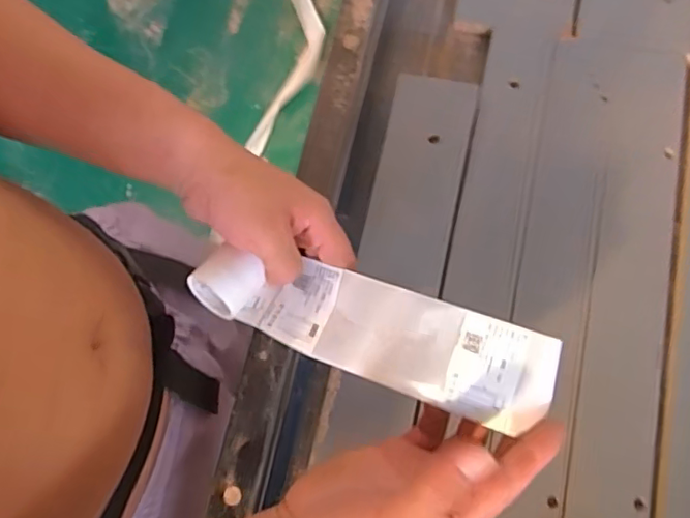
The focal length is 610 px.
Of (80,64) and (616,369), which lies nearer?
(80,64)

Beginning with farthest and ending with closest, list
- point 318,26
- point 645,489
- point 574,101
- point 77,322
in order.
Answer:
point 318,26 > point 574,101 > point 645,489 > point 77,322

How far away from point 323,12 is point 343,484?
1602 mm

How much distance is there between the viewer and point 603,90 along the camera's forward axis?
59.5cm

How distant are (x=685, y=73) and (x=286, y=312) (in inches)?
18.69

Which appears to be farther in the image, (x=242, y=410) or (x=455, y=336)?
(x=242, y=410)

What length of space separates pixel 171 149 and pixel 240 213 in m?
0.059

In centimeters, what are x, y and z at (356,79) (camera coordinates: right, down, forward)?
(1.1, -17.9, 60.6)

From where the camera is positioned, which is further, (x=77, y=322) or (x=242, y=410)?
(x=242, y=410)

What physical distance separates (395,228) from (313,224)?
229mm

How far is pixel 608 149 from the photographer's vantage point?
576 millimetres

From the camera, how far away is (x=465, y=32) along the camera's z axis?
64.8cm

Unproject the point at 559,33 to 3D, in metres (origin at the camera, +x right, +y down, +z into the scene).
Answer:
(0.217, -0.229, 0.617)

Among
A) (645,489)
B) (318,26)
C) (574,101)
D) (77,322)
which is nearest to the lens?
(77,322)

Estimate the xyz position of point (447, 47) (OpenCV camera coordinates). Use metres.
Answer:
(0.110, -0.226, 0.650)

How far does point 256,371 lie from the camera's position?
52.5 cm

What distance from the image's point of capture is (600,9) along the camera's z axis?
2.070 feet

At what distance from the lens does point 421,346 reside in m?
0.370

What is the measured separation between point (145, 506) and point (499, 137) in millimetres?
458

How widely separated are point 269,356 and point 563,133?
35.1cm

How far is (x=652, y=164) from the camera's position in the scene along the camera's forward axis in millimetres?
567

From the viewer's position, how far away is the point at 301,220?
0.387 m

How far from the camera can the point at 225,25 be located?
66.57 inches
